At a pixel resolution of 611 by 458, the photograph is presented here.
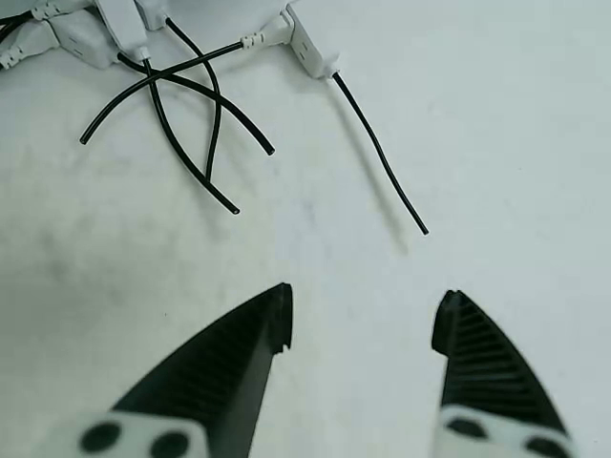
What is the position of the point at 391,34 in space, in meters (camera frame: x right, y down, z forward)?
(0.071, -0.147, 0.340)

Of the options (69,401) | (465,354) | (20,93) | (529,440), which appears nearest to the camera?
(529,440)

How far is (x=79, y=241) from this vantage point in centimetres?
26.5

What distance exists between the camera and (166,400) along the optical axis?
8.7 centimetres

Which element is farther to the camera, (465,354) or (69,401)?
(69,401)

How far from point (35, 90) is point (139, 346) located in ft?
0.596

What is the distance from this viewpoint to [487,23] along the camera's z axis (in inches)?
14.05

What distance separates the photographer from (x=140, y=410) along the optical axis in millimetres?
83

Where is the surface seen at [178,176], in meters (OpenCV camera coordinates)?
(-0.080, -0.031, 0.284)

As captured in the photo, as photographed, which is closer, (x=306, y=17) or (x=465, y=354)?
(x=465, y=354)

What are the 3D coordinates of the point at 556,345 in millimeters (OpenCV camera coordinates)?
(172, 83, 293)

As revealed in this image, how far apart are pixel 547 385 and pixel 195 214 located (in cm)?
25.6

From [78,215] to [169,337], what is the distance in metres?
0.095

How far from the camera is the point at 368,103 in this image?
32.1 centimetres

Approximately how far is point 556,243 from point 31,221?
351mm

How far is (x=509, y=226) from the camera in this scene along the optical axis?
0.310 meters

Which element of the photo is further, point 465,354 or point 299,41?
point 299,41

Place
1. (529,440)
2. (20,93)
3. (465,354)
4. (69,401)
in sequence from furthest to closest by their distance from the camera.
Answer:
1. (20,93)
2. (69,401)
3. (465,354)
4. (529,440)

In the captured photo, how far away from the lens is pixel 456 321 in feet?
0.355

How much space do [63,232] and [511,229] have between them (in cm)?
29.8

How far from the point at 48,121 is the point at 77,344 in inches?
5.66

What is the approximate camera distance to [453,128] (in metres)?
0.325

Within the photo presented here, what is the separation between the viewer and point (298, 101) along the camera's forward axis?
1.024 ft
